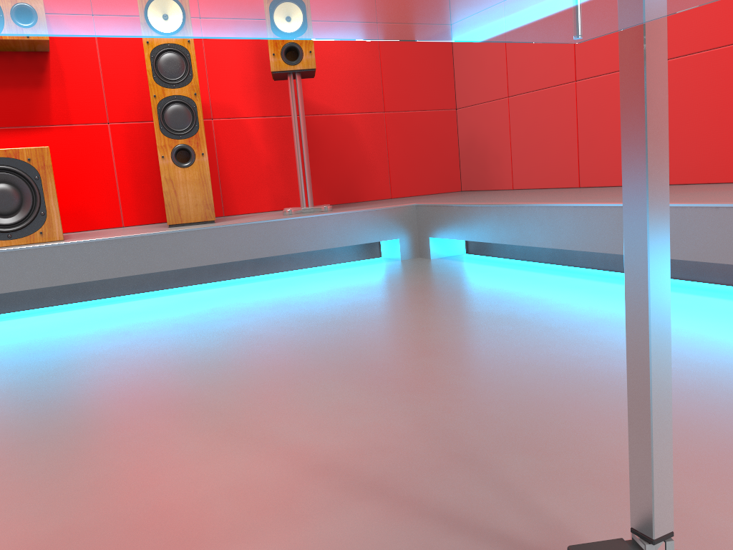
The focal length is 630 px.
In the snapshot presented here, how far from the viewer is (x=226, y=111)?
328 cm

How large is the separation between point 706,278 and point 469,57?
7.45 ft

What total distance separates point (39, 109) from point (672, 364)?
9.36ft

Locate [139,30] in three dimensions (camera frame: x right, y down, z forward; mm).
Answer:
(-113, -121, 315)

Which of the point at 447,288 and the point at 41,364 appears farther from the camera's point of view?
the point at 447,288

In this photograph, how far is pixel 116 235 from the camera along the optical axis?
8.09ft

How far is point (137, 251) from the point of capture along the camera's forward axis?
7.92ft

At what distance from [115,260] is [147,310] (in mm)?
301

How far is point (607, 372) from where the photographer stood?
117 cm

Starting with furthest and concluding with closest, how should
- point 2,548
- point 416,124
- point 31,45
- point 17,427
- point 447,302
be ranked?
point 416,124
point 31,45
point 447,302
point 17,427
point 2,548

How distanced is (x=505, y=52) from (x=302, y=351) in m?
2.53

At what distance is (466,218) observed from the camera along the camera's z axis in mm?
2577

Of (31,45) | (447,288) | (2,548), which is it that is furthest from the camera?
(31,45)

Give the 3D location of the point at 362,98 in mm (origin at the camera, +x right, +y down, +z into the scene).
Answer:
(-22, -1003, 3609)

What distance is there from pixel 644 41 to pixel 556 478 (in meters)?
0.54

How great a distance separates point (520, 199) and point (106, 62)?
2035 mm

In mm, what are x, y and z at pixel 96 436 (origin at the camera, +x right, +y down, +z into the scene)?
(-456, 273, 1075)

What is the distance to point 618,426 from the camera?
93 cm

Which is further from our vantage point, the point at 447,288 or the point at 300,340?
the point at 447,288

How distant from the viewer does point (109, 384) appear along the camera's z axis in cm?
137

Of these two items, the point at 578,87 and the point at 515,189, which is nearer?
the point at 578,87

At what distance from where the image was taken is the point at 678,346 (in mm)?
1289

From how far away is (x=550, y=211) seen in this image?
2131 mm
